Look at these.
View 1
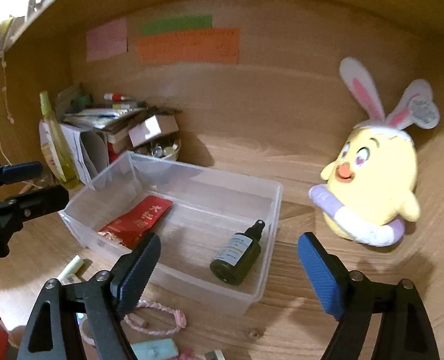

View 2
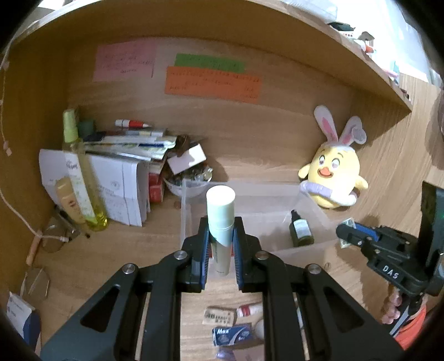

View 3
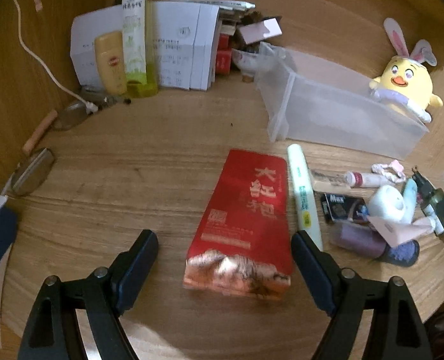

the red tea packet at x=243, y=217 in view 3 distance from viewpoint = 12.0 cm
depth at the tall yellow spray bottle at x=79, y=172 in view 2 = 18.7 cm
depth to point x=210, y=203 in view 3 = 12.8 cm
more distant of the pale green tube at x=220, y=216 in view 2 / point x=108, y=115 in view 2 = Point x=108, y=115 in view 2
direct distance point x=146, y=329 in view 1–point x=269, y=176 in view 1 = 34.5 cm
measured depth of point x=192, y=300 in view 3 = 9.8 cm
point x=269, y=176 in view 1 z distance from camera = 40.0 cm
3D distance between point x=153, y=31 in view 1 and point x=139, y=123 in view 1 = 18.9 cm
